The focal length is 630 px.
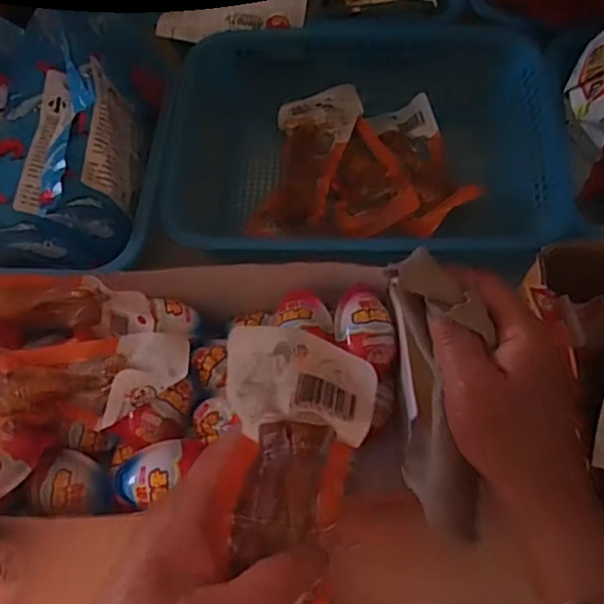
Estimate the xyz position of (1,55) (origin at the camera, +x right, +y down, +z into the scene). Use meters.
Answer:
(-0.282, -0.231, 0.590)

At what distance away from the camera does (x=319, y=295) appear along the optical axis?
490 millimetres

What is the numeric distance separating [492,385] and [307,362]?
0.320ft

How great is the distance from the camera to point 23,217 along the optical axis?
20.00 inches

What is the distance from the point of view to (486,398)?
319mm

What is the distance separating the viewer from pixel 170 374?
0.436 metres

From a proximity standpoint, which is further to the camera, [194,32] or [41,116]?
[194,32]

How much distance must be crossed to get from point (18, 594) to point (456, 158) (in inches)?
21.22

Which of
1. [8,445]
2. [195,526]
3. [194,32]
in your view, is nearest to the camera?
[195,526]

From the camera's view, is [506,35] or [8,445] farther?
[506,35]

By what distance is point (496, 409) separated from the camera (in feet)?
1.035

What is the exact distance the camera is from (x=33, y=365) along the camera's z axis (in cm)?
44.2

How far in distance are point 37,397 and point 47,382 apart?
0.038 ft

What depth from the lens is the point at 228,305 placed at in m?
0.506

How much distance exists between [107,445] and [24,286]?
0.134m

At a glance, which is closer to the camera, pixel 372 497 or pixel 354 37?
pixel 372 497

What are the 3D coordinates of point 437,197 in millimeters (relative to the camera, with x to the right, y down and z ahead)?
(124, -96, 578)

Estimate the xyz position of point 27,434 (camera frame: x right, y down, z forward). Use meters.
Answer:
(-0.189, 0.091, 0.433)

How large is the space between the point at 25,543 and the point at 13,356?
139 mm

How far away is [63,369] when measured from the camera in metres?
0.436

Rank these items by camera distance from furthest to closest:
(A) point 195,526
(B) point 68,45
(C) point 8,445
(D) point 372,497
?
(B) point 68,45 > (D) point 372,497 > (C) point 8,445 > (A) point 195,526

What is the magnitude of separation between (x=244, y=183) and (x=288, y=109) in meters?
0.091

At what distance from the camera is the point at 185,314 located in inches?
19.24
